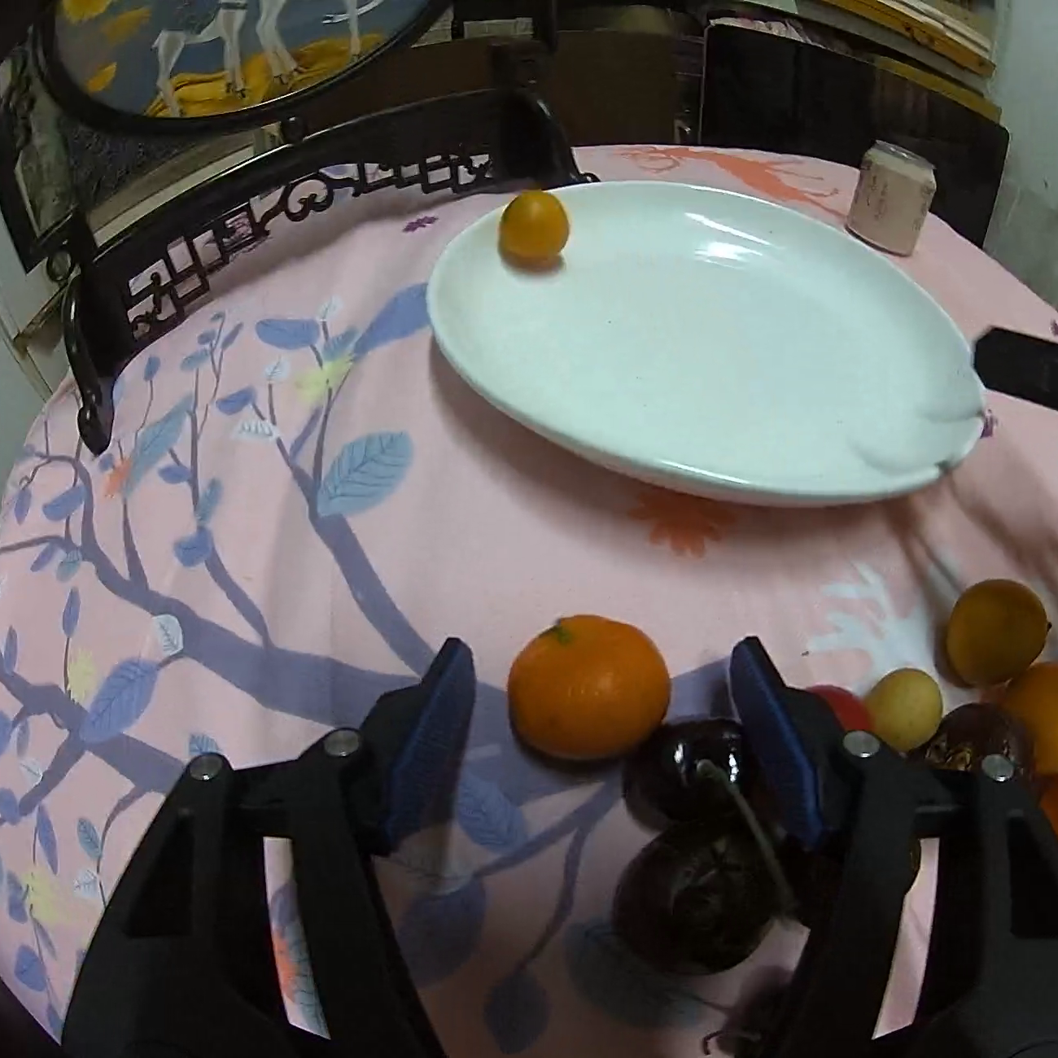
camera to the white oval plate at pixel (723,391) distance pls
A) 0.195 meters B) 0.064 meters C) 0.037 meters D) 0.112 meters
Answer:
A)
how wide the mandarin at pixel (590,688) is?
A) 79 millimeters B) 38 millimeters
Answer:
B)
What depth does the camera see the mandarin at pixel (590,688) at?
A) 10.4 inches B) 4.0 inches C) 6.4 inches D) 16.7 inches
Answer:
B)
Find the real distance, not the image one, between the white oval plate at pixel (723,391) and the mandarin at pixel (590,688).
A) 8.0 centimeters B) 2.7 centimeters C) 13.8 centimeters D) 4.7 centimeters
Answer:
C)
